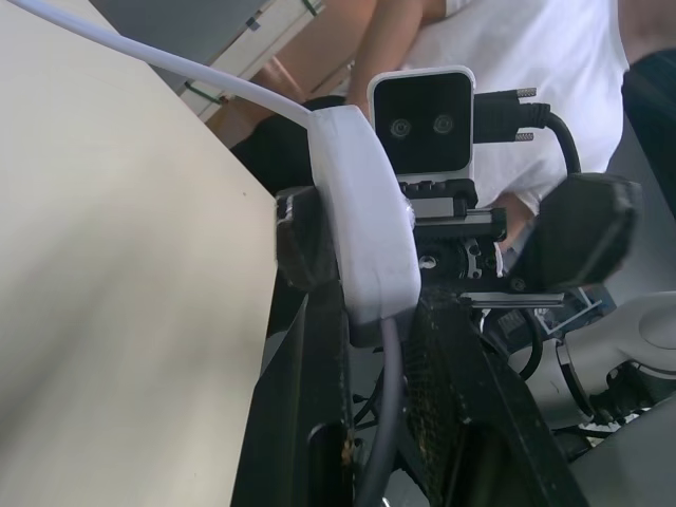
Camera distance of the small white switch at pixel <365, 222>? Roughly 8.2 cm.
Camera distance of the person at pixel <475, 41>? Roughly 69.0 cm.
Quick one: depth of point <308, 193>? Roughly 10.3 cm.
